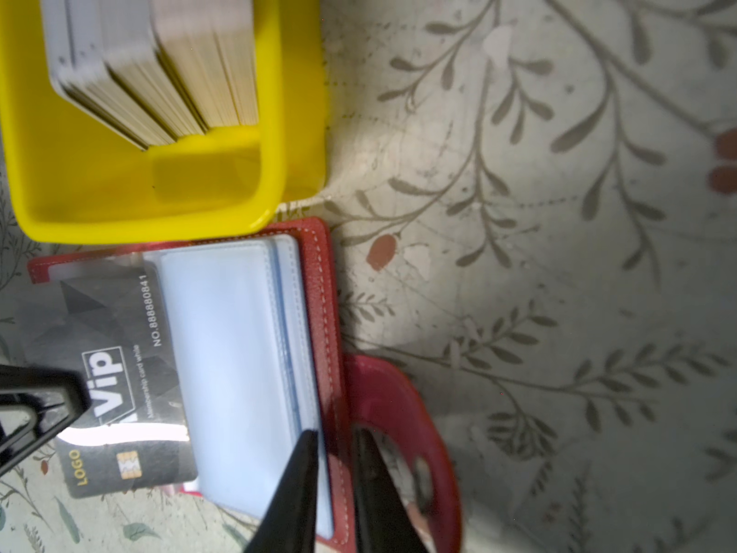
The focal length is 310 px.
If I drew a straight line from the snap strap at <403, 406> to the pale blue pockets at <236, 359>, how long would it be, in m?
~0.056 metres

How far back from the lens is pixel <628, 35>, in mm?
~71 millimetres

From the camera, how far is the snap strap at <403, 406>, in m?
~0.093 metres

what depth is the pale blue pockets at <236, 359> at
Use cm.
~10.0 centimetres

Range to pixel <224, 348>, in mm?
~101 millimetres

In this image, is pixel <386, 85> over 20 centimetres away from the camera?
No

